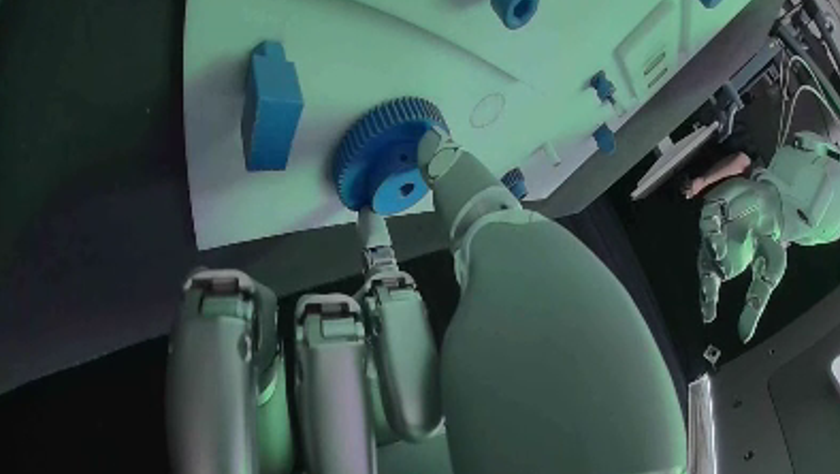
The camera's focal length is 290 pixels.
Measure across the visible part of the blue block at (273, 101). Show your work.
Actual size ≈ 3.1 cm
Opposite edges: (266, 171), (279, 43)
Apparent size = √((279 - 266)² + (171 - 43)²) = 129 px
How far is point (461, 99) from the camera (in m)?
0.13
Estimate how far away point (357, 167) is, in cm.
11.6
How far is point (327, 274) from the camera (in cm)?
22.5
